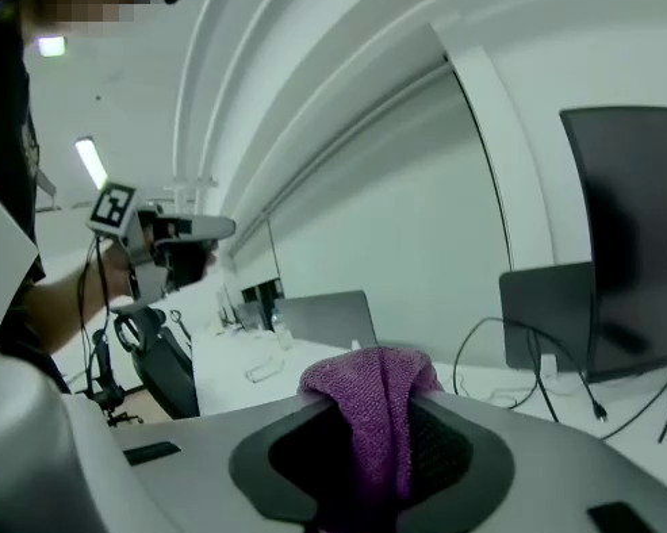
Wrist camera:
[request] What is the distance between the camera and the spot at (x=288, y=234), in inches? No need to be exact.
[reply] 64 in.
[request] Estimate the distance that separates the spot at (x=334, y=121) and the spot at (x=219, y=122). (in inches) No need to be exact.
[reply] 25 in.
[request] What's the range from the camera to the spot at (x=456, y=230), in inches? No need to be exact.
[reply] 26 in.
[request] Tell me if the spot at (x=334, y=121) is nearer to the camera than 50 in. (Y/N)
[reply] Y.
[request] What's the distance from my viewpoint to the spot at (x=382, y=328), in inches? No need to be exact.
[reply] 40 in.
